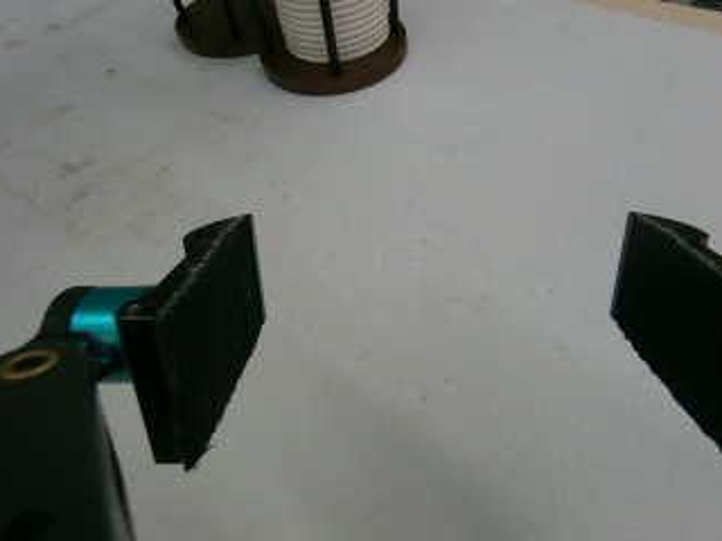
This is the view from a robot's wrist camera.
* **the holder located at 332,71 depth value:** 32.4 cm
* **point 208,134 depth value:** 32.5 cm
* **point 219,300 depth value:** 9.2 cm
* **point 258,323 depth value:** 11.5 cm
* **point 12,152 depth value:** 34.3 cm
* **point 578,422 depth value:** 17.9 cm
